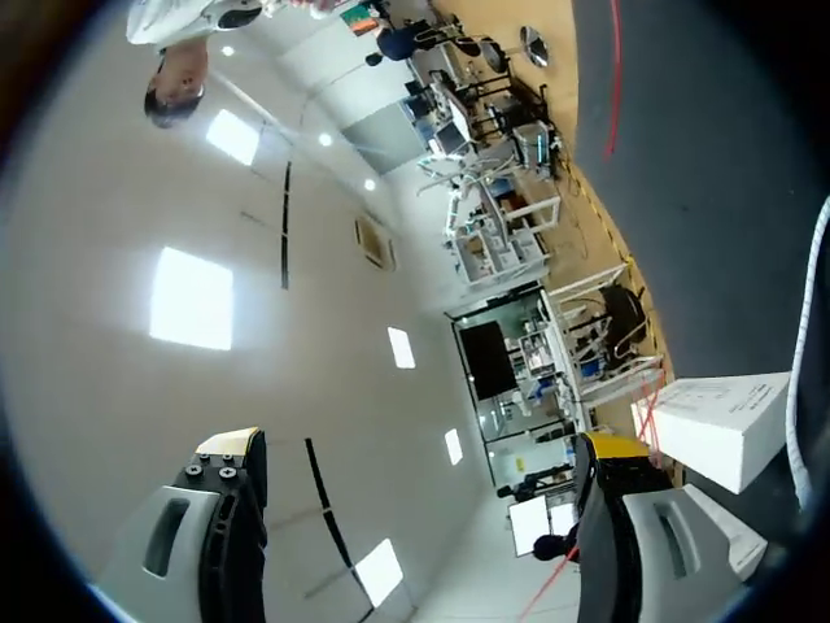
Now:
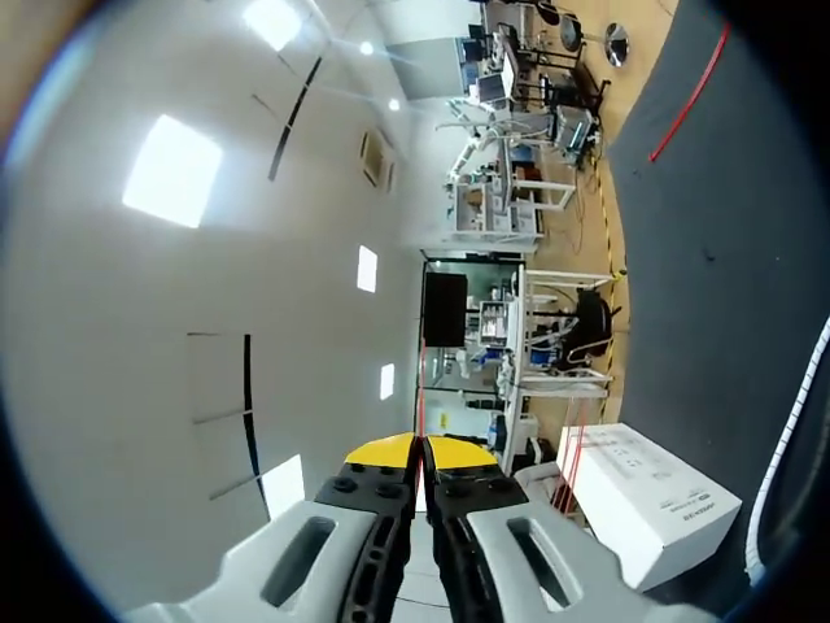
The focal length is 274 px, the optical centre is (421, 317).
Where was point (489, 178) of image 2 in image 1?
[482, 222]
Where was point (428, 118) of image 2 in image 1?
[406, 187]
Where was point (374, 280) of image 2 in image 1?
[411, 356]
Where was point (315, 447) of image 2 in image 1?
[402, 528]
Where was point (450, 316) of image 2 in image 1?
[494, 363]
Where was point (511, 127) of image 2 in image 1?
[482, 167]
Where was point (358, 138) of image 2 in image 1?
[351, 227]
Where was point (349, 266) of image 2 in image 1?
[383, 350]
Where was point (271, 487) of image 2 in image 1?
[367, 577]
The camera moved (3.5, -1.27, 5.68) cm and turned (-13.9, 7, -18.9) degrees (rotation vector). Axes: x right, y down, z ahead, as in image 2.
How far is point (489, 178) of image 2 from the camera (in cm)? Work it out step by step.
Same point in image 1: (482, 222)
Lens distortion: too large to triangulate
Depth by eye ~ 438.0 cm
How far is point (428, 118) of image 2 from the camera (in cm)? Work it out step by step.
Same point in image 1: (406, 187)
Lens distortion: too large to triangulate
Depth by eye ~ 459.4 cm
